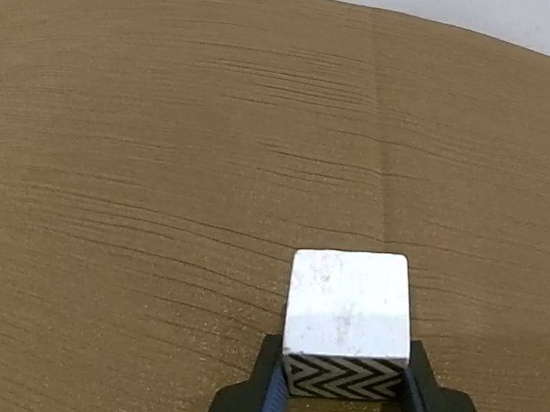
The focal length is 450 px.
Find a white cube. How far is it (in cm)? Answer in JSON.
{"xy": [345, 328], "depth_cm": 10.6}
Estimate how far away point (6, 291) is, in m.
0.124
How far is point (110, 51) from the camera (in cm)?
22.2
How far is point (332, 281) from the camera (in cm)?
11.5
